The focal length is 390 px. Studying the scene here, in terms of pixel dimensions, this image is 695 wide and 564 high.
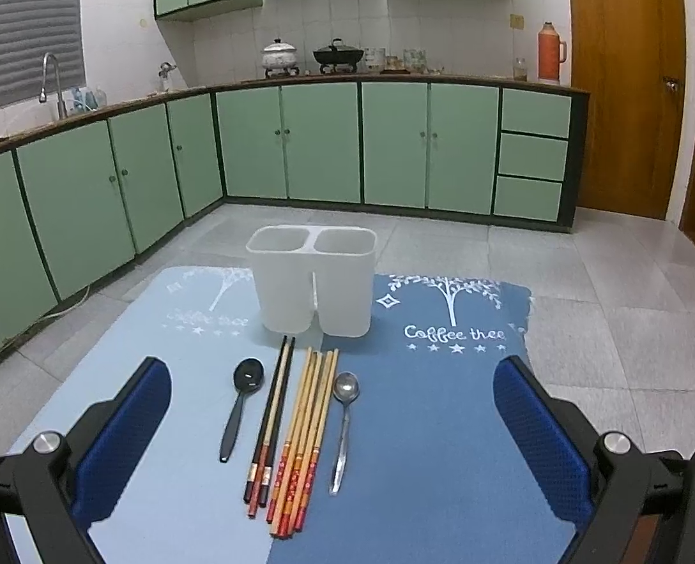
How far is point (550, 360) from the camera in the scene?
1127 mm

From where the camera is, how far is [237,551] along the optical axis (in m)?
0.255

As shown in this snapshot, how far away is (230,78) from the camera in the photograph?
2.550 m

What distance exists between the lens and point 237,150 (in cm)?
226.2

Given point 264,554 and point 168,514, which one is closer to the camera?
point 264,554

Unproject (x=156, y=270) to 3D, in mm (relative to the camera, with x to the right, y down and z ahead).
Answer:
(-904, -45, 1703)

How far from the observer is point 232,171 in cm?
235.5

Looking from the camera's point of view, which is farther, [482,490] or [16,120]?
[16,120]

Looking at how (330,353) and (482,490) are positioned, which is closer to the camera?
(482,490)

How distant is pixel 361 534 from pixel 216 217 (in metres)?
2.242

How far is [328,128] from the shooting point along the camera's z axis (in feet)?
6.656

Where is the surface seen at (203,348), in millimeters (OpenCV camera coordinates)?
(-185, 88, 479)

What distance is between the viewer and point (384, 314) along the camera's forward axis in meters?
0.535

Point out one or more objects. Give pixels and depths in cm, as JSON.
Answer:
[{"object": "black spoon", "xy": [239, 407], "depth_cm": 38.9}, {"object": "dark blue mat", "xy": [434, 473], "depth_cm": 32.3}, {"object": "metal spoon", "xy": [342, 425], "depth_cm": 37.2}, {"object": "light blue mat", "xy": [152, 473], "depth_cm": 31.3}, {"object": "white two-compartment holder", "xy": [312, 278], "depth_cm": 46.8}]

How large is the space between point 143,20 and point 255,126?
3.913ft

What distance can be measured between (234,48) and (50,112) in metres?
1.456

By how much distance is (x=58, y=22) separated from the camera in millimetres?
1345

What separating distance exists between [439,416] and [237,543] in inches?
9.10
